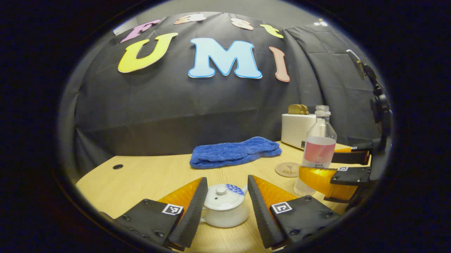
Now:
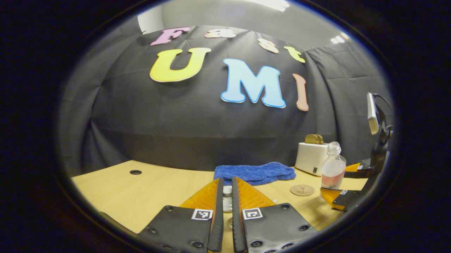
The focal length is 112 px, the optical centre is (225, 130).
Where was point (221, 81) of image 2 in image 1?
[189, 60]
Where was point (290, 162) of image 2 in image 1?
[275, 137]
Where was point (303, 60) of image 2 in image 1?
[282, 36]
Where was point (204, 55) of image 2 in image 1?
[170, 39]
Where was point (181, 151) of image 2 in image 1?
[157, 137]
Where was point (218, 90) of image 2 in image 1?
[186, 69]
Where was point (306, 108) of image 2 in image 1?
[287, 79]
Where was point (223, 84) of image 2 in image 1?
[191, 61]
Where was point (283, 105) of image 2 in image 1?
[259, 76]
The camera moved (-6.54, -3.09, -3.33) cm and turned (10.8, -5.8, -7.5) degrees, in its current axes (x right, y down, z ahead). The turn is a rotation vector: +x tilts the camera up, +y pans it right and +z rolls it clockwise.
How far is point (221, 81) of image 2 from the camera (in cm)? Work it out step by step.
Match in image 1: (189, 60)
Lens distortion: too large to triangulate
Depth: about 54.9 cm
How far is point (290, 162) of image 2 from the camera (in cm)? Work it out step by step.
Match in image 1: (275, 137)
Lens distortion: too large to triangulate
Depth: about 57.9 cm
